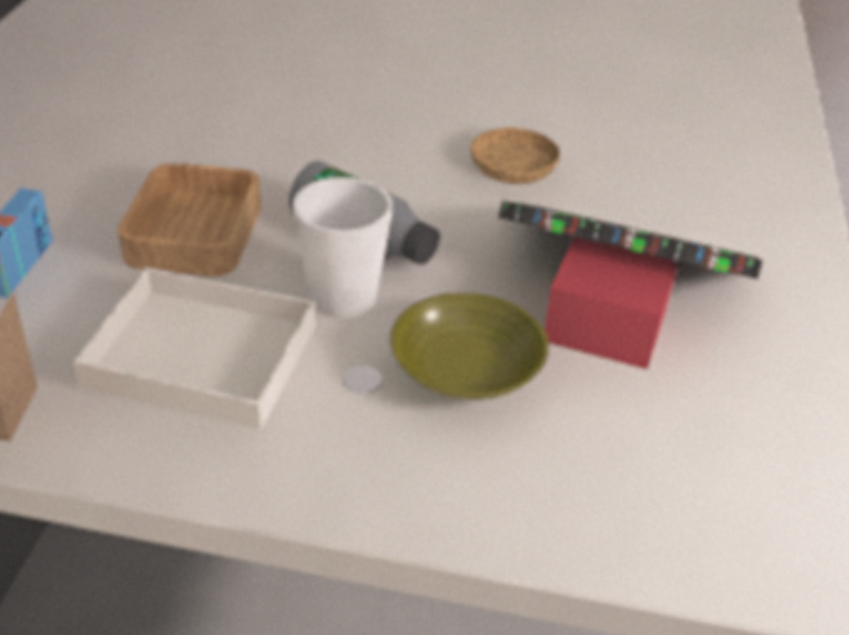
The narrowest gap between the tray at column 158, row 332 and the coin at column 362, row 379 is 3 centimeters.
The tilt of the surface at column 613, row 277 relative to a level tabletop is 0 deg.
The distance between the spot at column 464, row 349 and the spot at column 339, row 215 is 13 centimeters.
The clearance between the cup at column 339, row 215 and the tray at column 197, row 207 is 6 centimeters.
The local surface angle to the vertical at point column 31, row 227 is 1 deg.
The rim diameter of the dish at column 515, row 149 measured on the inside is 7 centimeters.
